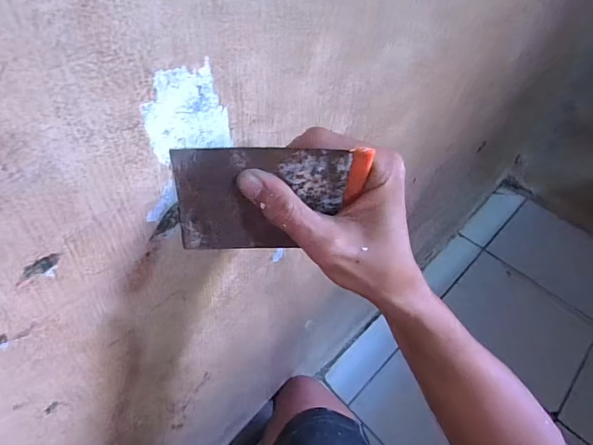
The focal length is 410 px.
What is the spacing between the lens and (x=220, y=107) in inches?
8.07

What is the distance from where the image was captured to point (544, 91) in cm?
118.3

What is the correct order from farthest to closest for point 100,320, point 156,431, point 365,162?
point 156,431
point 100,320
point 365,162

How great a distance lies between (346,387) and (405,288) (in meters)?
0.729

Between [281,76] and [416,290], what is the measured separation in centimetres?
14.8

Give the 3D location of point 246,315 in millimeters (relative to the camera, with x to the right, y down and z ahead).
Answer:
(-49, 88, 398)

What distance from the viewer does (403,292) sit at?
244 millimetres

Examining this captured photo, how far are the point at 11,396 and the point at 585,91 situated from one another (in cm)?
137.5

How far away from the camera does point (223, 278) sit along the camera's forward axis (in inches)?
12.70

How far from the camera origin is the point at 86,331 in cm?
23.2

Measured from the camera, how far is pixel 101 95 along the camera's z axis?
5.92 inches

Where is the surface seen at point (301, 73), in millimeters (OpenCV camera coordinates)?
(3, -90, 239)

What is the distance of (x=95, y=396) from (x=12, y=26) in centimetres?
24.7

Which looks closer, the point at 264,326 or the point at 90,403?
the point at 90,403

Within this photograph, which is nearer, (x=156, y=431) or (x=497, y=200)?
(x=156, y=431)

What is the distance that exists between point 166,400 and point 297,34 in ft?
1.097

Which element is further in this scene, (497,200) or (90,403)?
(497,200)

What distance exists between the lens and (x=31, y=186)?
0.151 meters

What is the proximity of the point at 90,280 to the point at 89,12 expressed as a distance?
0.442 feet

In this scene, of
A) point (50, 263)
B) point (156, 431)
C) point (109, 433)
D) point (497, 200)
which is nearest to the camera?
point (50, 263)

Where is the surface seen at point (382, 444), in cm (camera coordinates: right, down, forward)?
(16.6, 43.3, 85.3)

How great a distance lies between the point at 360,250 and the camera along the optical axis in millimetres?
220

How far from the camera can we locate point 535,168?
1332 mm
